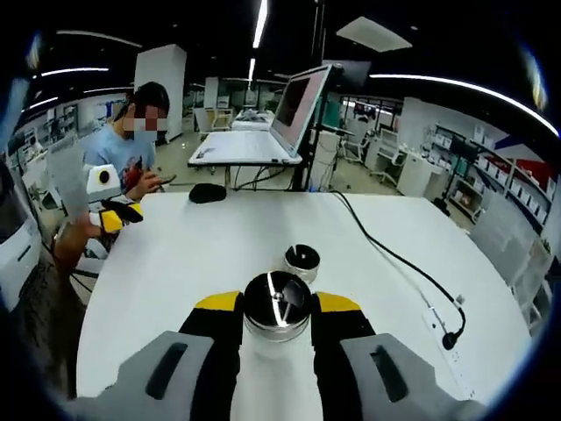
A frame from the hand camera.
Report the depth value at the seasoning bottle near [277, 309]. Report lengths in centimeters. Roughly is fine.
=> 10 centimeters.
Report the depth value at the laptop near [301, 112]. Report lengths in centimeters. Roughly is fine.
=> 42 centimeters.
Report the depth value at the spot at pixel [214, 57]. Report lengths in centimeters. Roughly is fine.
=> 373 centimeters.
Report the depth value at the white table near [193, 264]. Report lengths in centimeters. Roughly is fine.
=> 28 centimeters.
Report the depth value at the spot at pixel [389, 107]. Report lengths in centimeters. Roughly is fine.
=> 433 centimeters.
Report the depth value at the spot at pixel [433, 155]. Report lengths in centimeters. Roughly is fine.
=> 340 centimeters.
